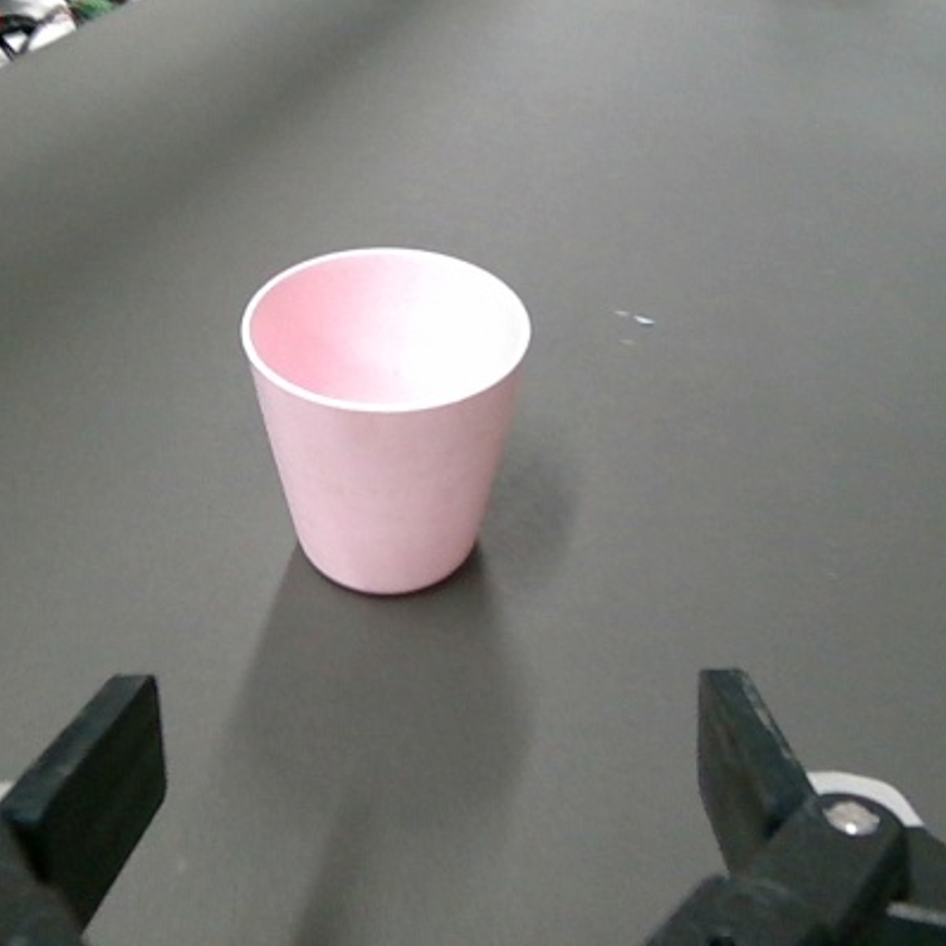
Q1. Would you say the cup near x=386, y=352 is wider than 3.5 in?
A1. No

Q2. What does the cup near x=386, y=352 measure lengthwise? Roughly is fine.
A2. About 4 in

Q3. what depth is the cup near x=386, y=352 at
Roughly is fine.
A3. About 11 in

